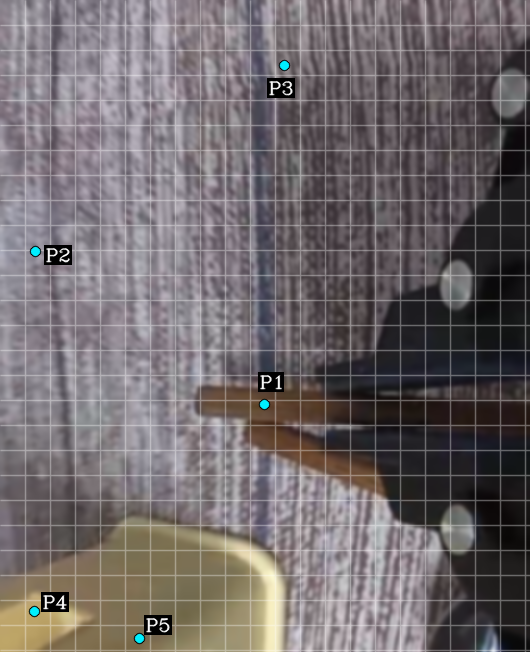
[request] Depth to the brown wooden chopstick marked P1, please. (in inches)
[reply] around 5.4 in
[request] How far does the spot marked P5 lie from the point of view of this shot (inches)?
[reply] around 4.8 in
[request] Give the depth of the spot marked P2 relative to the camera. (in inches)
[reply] around 8.0 in
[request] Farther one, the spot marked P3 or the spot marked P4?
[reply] the spot marked P3
